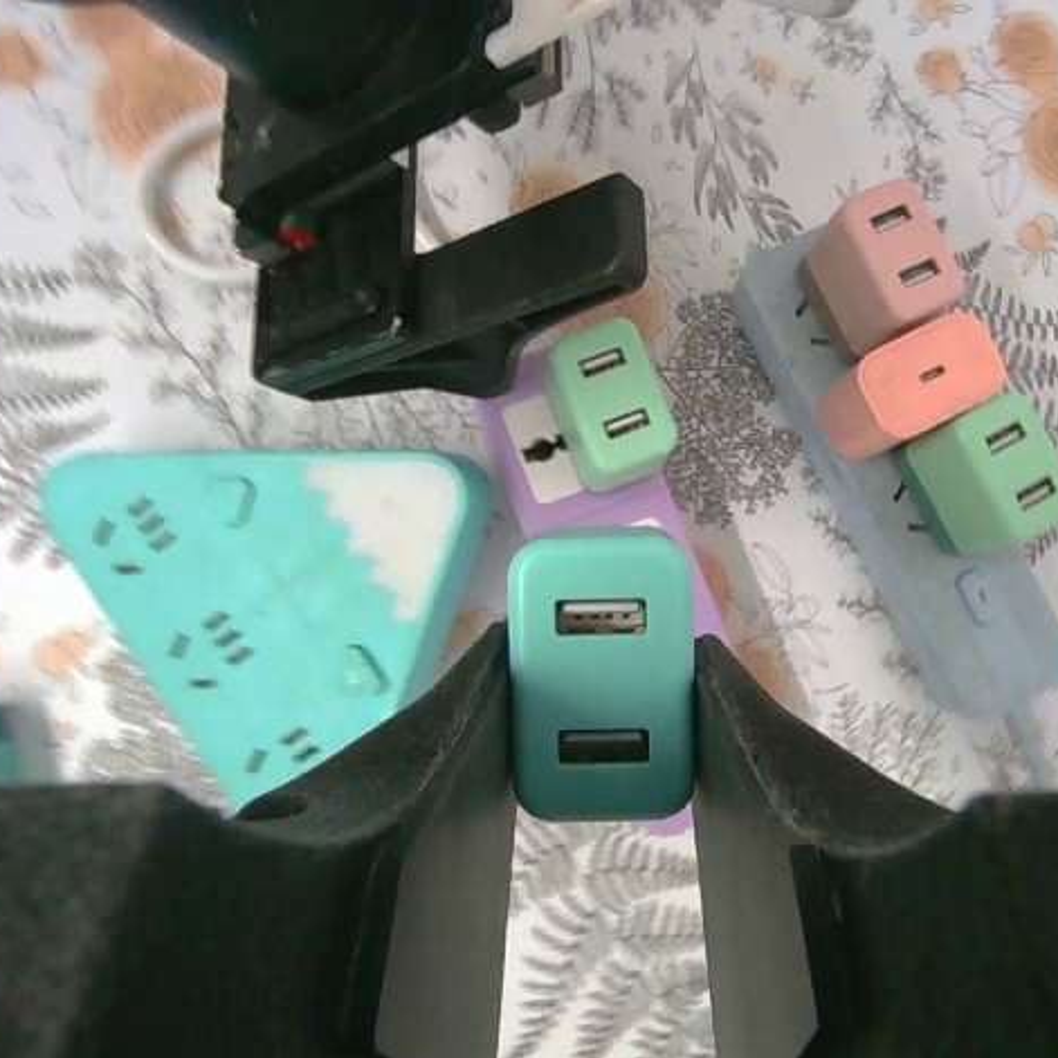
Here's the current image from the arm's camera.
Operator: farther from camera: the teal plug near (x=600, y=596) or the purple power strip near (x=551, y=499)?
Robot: Of the two, the teal plug near (x=600, y=596) and the purple power strip near (x=551, y=499), the farther is the purple power strip.
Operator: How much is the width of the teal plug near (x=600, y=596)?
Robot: The width of the teal plug near (x=600, y=596) is 1.0 inches.
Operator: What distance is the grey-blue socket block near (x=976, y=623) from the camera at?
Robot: From the lens, the grey-blue socket block near (x=976, y=623) is about 11.5 inches away.
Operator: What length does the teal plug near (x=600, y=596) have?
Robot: In real life, the teal plug near (x=600, y=596) is about 1.6 inches long.
